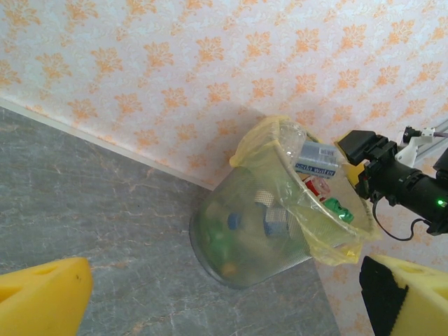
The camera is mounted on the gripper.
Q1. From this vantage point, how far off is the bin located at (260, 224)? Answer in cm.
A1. About 45.3 cm.

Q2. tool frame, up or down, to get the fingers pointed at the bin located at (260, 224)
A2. Down.

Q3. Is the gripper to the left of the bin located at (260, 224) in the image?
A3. Yes.

